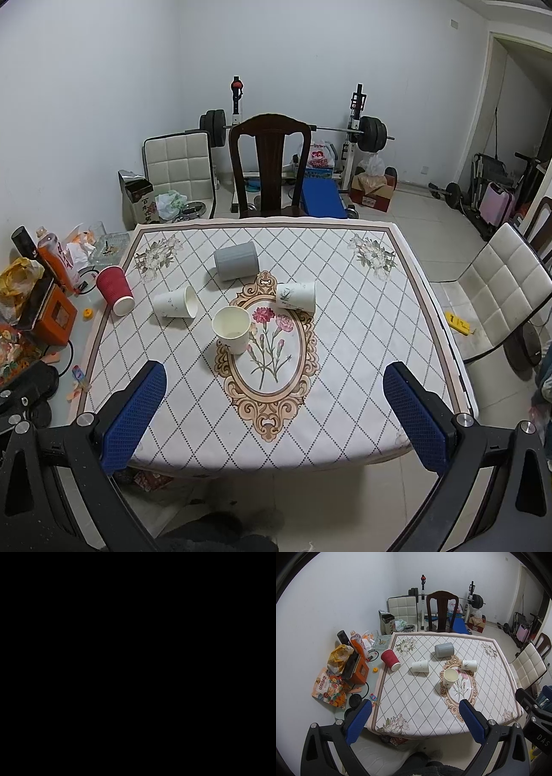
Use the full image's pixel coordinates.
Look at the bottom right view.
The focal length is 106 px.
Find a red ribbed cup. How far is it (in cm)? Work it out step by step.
Location: (390, 659)
Endpoints: (383, 651), (398, 669)
Span in the image = √((398 − 383)² + (669 − 651)²) = 23 px
Physical span ≈ 12.9 cm
Distance from the camera = focal length × physical span / span in the image = 106 × 12.9 / 23 = 59.5 cm
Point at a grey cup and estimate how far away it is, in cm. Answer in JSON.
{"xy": [444, 649], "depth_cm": 58.3}
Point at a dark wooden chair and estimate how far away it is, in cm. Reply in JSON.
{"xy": [441, 610], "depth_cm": 116.8}
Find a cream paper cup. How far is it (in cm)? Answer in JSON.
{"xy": [449, 677], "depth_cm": 46.6}
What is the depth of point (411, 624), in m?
1.415
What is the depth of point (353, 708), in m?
0.461
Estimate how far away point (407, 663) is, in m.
0.626
